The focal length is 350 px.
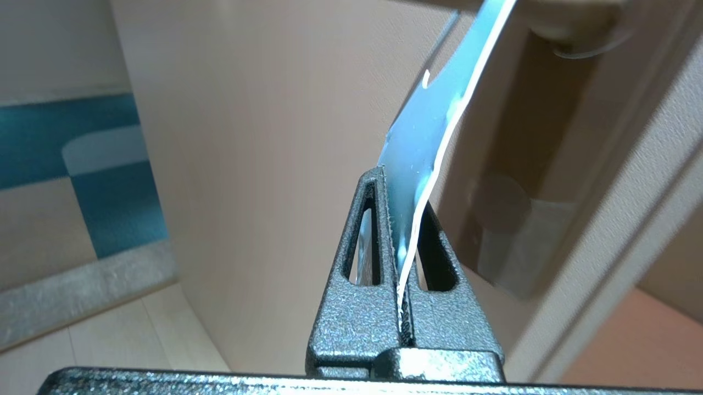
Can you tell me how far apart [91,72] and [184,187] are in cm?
275.6

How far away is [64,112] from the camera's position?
7.728ft

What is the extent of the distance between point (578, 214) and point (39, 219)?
1952mm

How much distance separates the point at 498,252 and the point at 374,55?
15.6cm

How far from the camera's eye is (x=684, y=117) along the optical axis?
0.14m

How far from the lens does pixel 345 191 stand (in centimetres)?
32.8

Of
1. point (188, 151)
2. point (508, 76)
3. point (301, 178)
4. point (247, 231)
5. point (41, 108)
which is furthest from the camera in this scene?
point (41, 108)

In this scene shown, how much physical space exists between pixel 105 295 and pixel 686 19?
1481 mm

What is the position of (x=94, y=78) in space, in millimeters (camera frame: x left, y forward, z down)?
(2027, 2759, -931)

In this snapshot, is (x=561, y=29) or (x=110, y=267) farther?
(x=110, y=267)

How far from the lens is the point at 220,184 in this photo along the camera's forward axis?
572 mm

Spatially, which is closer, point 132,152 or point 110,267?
point 110,267

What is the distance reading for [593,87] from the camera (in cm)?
14.7

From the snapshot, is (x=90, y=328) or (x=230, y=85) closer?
(x=230, y=85)

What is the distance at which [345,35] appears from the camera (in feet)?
0.87

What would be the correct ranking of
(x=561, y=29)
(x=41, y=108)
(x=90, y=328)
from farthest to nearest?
(x=41, y=108) > (x=90, y=328) > (x=561, y=29)

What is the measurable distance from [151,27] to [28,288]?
1.13 metres

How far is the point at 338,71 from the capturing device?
0.933 ft

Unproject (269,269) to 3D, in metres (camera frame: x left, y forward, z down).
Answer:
(0.124, 0.528, 0.106)

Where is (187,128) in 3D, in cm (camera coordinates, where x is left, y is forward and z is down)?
(29.0, 61.8, -12.2)

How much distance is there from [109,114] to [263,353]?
94.12 inches

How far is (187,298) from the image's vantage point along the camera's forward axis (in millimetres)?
1169

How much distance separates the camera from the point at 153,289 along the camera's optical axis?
1.23m
